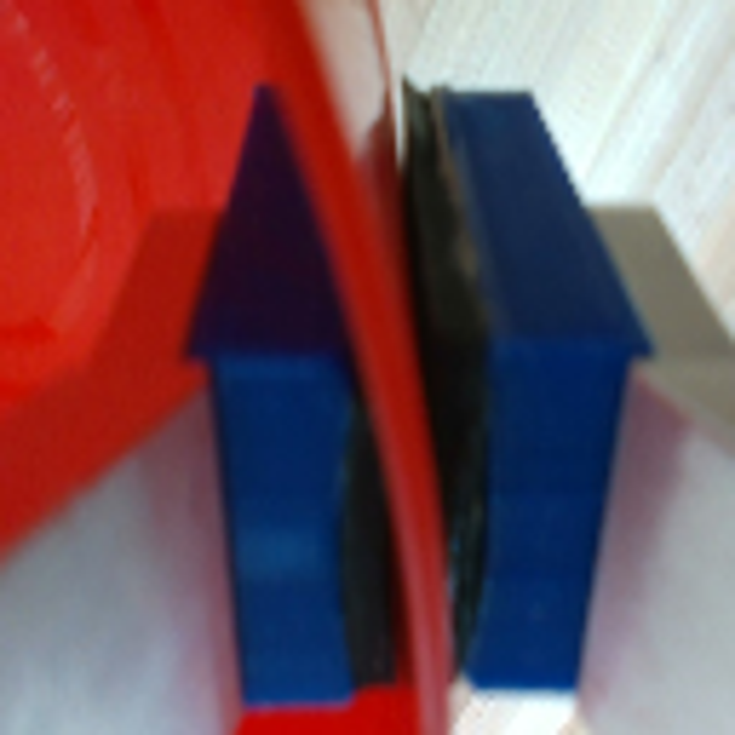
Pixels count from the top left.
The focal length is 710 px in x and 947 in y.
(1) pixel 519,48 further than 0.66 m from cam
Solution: no
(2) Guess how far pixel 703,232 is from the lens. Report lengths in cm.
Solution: 37.7 cm
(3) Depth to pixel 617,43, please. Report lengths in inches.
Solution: 13.7 in
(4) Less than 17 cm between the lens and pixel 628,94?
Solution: no
